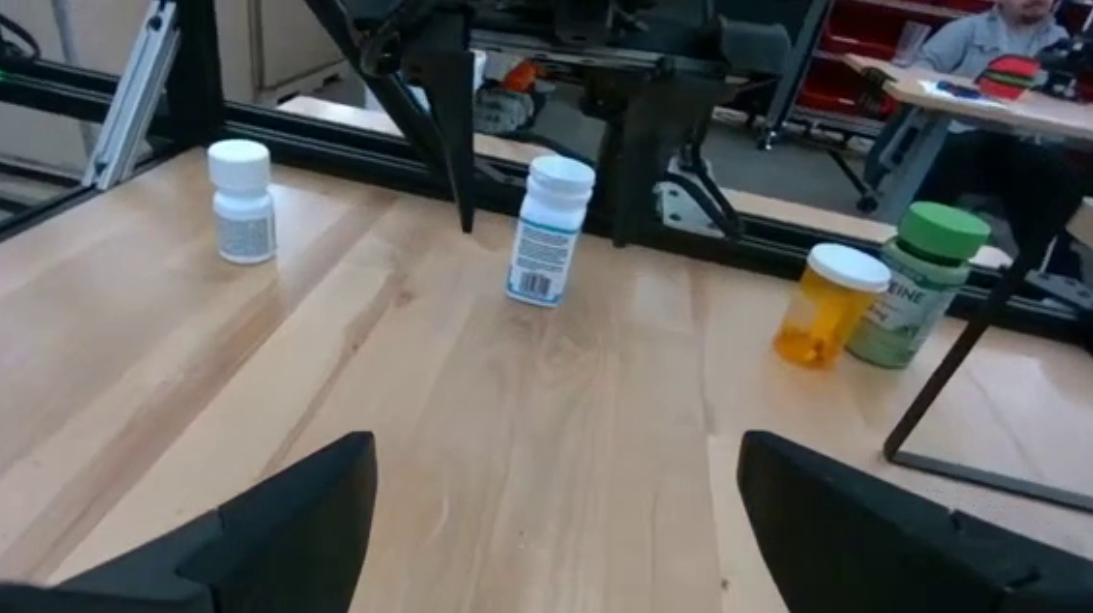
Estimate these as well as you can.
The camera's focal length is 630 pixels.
- Tell me how wide the white bottle at (552, 211) is. In centimeters, please.
= 4
- Any idea how far the white cap at (838, 263) is from the white bottle at (552, 211) in centimeters?
= 17
- How far does the white bottle at (552, 211) extend at its longest in centimeters?
= 9
